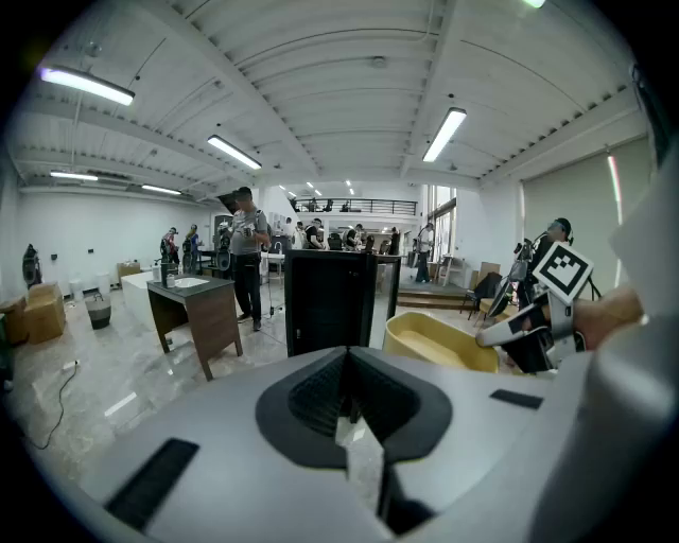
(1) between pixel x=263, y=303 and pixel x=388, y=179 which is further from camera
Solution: pixel x=388, y=179
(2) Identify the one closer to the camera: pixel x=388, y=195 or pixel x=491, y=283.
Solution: pixel x=491, y=283
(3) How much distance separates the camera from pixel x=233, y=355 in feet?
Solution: 4.3
